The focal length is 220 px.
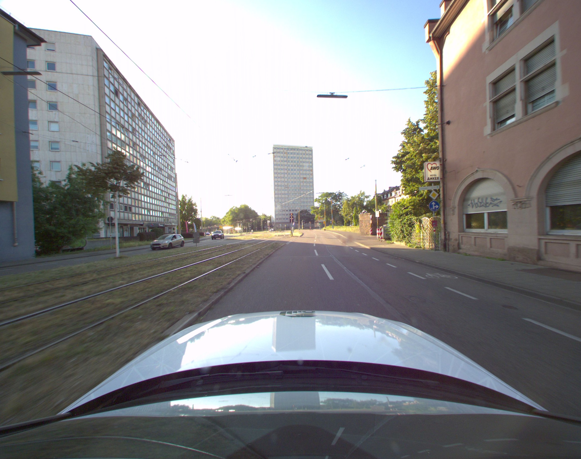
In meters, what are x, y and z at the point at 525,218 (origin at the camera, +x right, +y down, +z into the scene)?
(8.35, -0.35, 7.85)

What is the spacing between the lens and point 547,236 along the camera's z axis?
7.15 metres

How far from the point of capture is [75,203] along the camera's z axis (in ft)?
61.4

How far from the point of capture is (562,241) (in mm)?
6828

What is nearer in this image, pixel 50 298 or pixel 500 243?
pixel 50 298

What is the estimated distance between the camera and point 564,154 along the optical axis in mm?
6605

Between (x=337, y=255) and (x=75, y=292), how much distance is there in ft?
35.0

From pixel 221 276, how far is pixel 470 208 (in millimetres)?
11871

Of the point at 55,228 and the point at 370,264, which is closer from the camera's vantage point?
the point at 370,264

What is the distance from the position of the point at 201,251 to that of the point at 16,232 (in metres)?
11.5

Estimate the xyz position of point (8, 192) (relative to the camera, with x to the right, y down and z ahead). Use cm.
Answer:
(-1765, -217, 1339)

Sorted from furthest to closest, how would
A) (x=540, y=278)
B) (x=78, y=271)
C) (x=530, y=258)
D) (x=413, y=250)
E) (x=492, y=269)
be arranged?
(x=413, y=250)
(x=78, y=271)
(x=530, y=258)
(x=492, y=269)
(x=540, y=278)

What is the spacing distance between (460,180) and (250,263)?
36.3ft

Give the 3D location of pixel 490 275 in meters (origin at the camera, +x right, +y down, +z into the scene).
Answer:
(5.81, 1.39, 6.44)

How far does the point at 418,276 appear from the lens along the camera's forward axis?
6.97 metres

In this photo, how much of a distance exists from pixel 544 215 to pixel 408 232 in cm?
879

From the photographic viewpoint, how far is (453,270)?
24.4ft

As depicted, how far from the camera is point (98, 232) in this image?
70.2ft

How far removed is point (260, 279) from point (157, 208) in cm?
5993

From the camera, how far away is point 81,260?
15.8m

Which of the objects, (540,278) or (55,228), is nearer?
(540,278)

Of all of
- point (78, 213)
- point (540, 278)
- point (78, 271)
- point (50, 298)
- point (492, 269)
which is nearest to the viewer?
point (50, 298)

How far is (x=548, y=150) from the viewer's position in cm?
705
